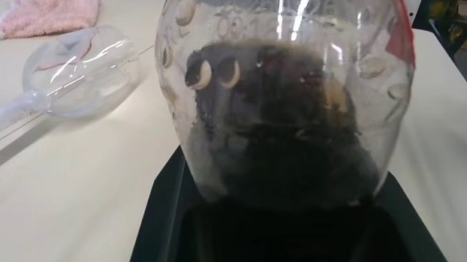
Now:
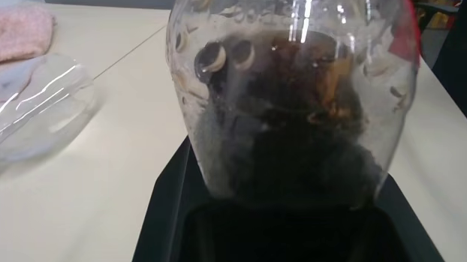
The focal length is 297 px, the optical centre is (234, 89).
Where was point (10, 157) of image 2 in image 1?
[63, 114]
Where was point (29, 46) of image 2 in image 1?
[78, 21]
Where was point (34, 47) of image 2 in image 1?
[82, 22]
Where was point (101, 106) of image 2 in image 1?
[143, 80]
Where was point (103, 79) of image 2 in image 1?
[144, 57]
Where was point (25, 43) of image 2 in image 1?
[74, 18]
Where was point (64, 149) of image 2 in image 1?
[109, 114]
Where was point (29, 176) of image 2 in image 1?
[78, 132]
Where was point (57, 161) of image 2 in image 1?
[103, 123]
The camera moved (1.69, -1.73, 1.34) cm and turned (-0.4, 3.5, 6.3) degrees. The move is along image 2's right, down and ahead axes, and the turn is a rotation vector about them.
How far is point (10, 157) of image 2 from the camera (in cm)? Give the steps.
In image 1: (63, 114)
Lens distortion: small
Corrected for the turn = (63, 114) rotated by (0.4, -3.5, -6.3) degrees = (42, 133)
Shift in x = 42 - 10 = 32 px
Pixels from centre = 42 - 234 = -192 px
Depth = (focal length * move right - pixels from centre * move ahead) / shift = (297 * 1.69 - (-192) * 1.34) / 32 = (501.93 - (-257.28)) / 32 = 759.21 / 32 = 23.7 cm
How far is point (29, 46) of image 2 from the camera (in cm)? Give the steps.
In image 1: (78, 21)
Lens distortion: small
Corrected for the turn = (78, 21) rotated by (0.4, -3.5, -6.3) degrees = (47, 36)
Shift in x = 47 - 29 = 18 px
Pixels from centre = 47 - 234 = -187 px
Depth = (focal length * move right - pixels from centre * move ahead) / shift = (297 * 1.69 - (-187) * 1.34) / 18 = (501.93 - (-250.58)) / 18 = 752.51 / 18 = 41.8 cm
